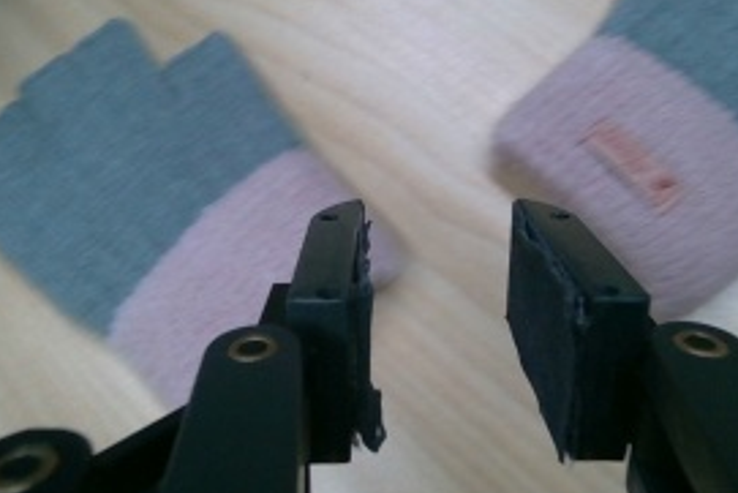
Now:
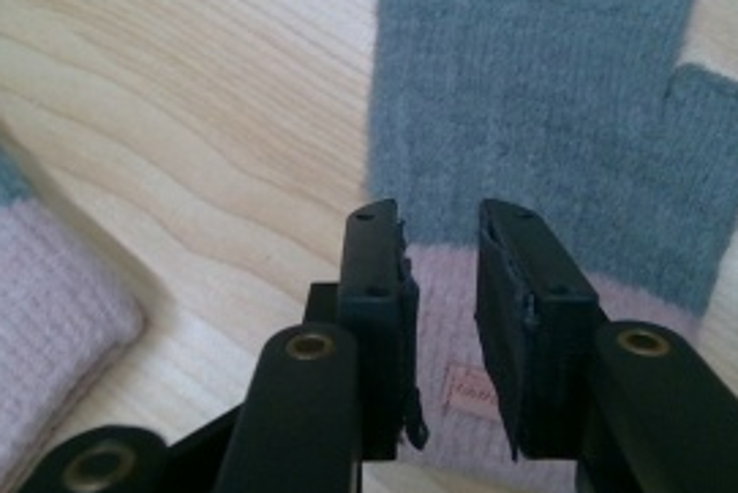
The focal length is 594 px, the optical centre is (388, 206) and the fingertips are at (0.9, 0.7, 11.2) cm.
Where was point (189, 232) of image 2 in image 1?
[436, 199]
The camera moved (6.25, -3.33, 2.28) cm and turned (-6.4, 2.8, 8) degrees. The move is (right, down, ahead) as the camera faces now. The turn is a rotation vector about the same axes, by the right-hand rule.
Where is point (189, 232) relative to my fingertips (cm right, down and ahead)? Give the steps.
In image 1: (436, 199)
Lens distortion: small
With the camera's turn undone = (436, 199) rotated by (6.4, -2.8, -8) degrees = (401, 128)
Parallax in x = 401 - 189 = 212 px
Pixels from centre = 401 - 388 = 13 px
Depth = (focal length * move right - pixels from centre * move ahead) / parallax = (594 * 6.25 - 13 * 2.28) / 212 = (3712.5 - 29.64) / 212 = 3682.86 / 212 = 17.4 cm
Right of the camera = (x - centre x) * depth / focal length = (189 - 388) * 17.4 / 594 = -5.8 cm
Down from the camera = (y - centre y) * depth / focal length = (232 - 206) * 17.4 / 594 = 0.8 cm
Offset = (right, down, depth) - fingertips = (-5.8, 0.8, 17.4) - (0.9, 0.7, 11.2) = (-6.7, 0.1, 6.2) cm
Would closing now pinch that exact spot? no
